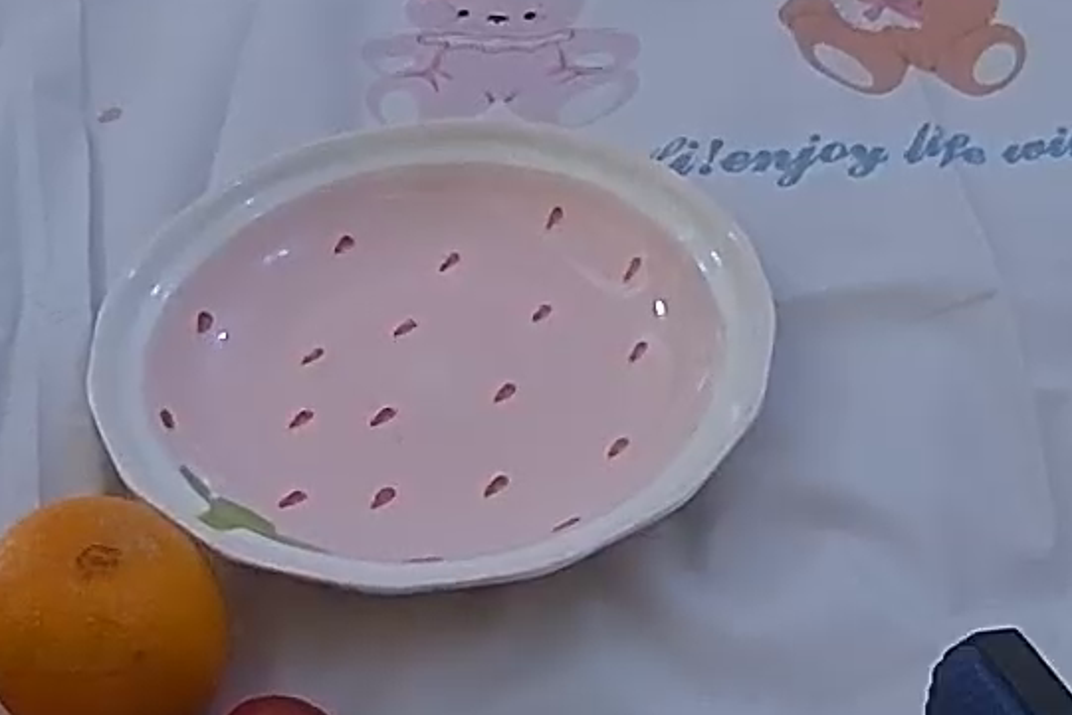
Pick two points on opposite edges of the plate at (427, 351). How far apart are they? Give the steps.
Actual span ≈ 19.7 cm
Edge pixels: (90, 392), (772, 320)
Span in the image = sqrt((772 - 90)^2 + (392 - 320)^2) = 686 px
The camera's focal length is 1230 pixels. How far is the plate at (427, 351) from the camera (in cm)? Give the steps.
Depth = focal length * actual span / span in the image = 1230 * 19.7 / 686 = 35.3 cm
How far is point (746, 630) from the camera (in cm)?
28.0
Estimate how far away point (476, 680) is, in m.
0.286
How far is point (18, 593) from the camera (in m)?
0.263
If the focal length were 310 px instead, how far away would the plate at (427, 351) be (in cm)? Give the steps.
Depth = focal length * actual span / span in the image = 310 * 19.7 / 686 = 8.9 cm
